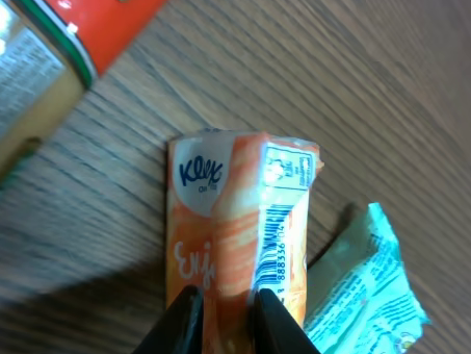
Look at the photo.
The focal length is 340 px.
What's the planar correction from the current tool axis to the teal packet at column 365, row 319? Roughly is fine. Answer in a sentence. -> The gripper should go 6 centimetres to the right and 6 centimetres down.
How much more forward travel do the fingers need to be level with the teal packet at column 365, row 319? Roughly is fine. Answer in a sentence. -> Measured along the approach axis, the fingertips are short of the teal packet at column 365, row 319 by 5 centimetres.
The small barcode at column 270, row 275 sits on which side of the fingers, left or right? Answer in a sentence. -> Relative to the gripper, the small barcode at column 270, row 275 is on the right.
